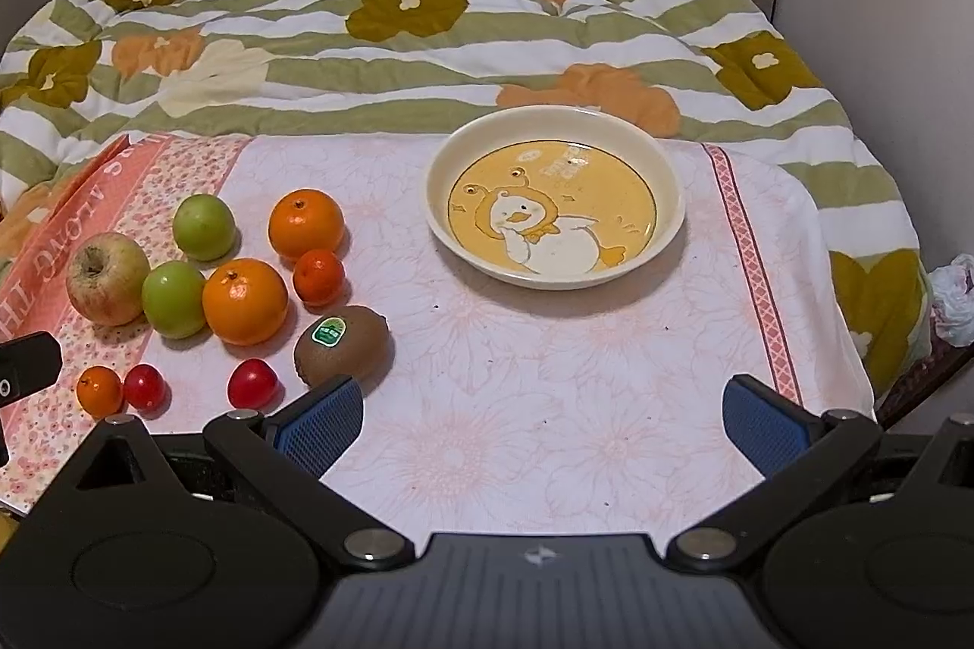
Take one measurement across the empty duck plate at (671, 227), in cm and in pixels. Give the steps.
Actual size ≈ 19.5 cm
Opposite edges: (425, 197), (683, 197)
Size in pixels = 683 − 425 = 258 px
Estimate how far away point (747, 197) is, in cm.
46.3
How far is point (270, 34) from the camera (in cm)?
100.6
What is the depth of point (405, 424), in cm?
32.2
